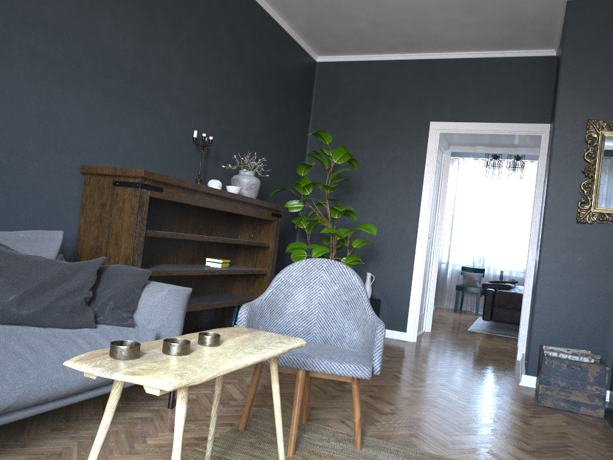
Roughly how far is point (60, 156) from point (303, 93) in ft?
11.1

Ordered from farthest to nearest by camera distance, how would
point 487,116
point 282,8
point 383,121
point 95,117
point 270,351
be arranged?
point 383,121 → point 487,116 → point 282,8 → point 95,117 → point 270,351

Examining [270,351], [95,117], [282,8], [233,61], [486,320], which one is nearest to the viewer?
[270,351]

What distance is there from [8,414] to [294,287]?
1.29 m

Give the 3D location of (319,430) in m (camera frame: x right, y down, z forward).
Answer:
(0.06, 0.91, 2.50)

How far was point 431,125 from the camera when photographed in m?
5.48

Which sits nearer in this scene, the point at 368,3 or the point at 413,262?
the point at 368,3

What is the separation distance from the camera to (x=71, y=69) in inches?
115

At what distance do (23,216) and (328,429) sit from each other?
188 cm

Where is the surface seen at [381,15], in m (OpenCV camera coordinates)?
(0.67, -2.01, 4.80)

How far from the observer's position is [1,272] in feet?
6.76

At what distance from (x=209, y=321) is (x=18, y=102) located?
2.32 metres

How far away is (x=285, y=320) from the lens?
254 cm

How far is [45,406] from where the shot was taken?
1.82m

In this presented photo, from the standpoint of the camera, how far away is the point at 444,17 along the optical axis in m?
4.69

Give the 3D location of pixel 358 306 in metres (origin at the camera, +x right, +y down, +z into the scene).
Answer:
(0.24, 0.32, 2.47)

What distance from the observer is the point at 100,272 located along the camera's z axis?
7.94 feet

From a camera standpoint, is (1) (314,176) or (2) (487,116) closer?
(2) (487,116)

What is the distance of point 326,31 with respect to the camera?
5293 mm

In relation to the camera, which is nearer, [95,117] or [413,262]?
[95,117]

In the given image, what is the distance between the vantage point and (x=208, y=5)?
4.02 meters

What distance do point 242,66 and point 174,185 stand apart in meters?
1.82

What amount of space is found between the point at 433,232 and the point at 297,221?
210 centimetres
